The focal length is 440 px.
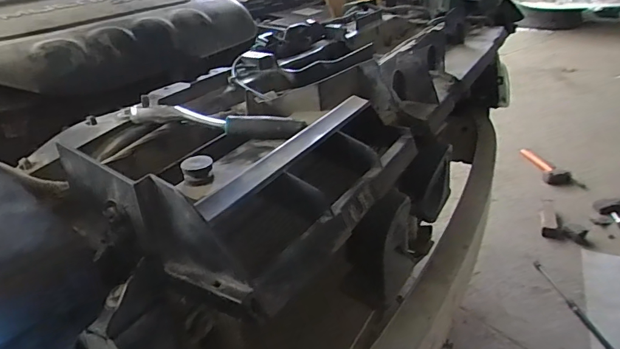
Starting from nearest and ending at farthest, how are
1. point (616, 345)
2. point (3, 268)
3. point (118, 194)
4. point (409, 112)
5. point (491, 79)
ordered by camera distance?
1. point (3, 268)
2. point (118, 194)
3. point (409, 112)
4. point (491, 79)
5. point (616, 345)

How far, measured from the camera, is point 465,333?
125.2cm

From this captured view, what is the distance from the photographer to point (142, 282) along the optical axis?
250 millimetres

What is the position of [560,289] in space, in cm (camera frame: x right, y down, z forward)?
(81.2, 37.4, 141.8)

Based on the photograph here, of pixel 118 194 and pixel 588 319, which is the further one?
pixel 588 319

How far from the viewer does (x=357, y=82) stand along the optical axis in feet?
1.50

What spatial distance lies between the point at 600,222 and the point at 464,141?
3.947 feet

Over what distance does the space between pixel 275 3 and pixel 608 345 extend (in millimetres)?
1310

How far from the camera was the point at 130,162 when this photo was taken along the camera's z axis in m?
0.36

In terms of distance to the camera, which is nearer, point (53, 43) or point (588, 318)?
point (53, 43)

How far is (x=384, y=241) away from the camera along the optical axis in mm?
374

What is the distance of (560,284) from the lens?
57.07 inches

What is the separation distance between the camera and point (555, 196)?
1.93 meters

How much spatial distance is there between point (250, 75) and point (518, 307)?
4.116 feet

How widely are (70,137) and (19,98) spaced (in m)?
0.24

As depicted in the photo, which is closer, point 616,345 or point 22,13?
point 22,13

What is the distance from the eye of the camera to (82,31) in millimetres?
642

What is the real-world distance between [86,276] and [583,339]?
4.671 ft

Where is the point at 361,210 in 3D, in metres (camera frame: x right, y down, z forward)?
(0.038, 0.026, 0.324)

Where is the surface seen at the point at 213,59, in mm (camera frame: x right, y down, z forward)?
(-164, -195, 744)

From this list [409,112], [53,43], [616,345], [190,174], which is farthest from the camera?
[616,345]

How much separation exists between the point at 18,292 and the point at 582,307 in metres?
1.54

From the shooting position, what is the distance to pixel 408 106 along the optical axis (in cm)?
46.2
